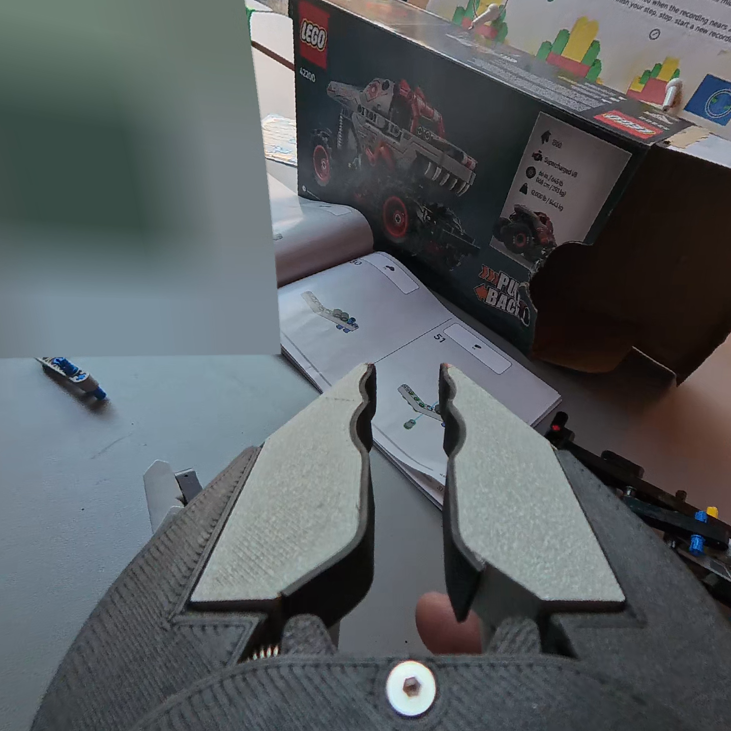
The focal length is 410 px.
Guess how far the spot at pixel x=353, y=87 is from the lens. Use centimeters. Around 30.4 centimeters.
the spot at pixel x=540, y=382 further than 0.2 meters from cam Yes
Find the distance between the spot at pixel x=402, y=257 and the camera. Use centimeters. It's roughly 34.2 centimeters from the lens.
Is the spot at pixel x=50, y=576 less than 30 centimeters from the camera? Yes
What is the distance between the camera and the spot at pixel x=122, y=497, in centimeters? It's 19.7 centimeters away.
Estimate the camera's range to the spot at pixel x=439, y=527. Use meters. About 0.197 meters from the camera.
